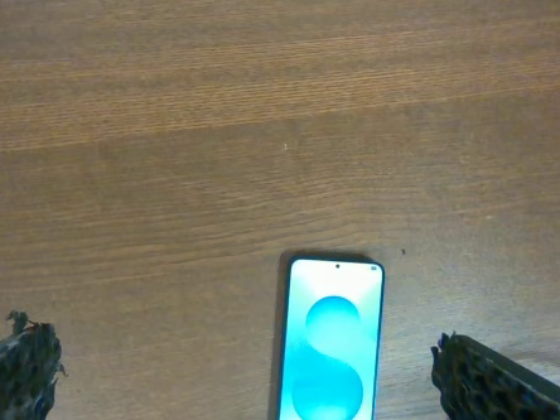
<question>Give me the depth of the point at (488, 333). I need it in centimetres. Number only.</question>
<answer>35.3</answer>
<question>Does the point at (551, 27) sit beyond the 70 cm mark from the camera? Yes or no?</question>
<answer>No.</answer>
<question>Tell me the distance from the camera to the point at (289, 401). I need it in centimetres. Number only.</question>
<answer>31.5</answer>
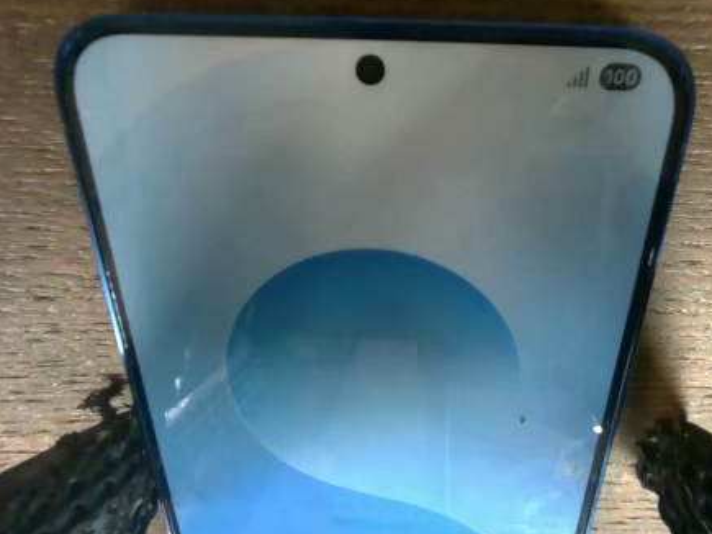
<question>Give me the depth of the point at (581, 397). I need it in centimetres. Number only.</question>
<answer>8.0</answer>
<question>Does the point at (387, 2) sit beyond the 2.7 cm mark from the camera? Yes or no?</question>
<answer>Yes.</answer>
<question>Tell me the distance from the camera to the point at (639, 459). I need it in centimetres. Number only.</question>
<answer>9.5</answer>
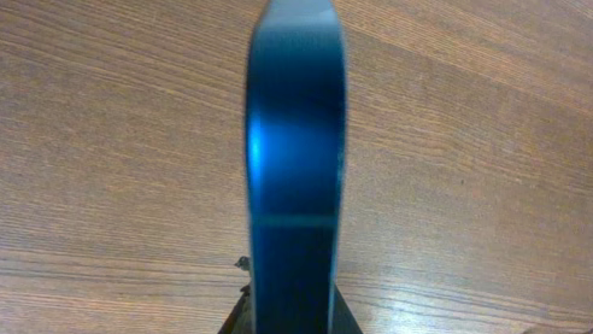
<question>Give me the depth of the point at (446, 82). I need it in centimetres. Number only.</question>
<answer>41.5</answer>
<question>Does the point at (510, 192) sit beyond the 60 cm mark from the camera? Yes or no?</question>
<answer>No.</answer>
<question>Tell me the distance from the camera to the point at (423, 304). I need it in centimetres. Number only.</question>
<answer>43.8</answer>
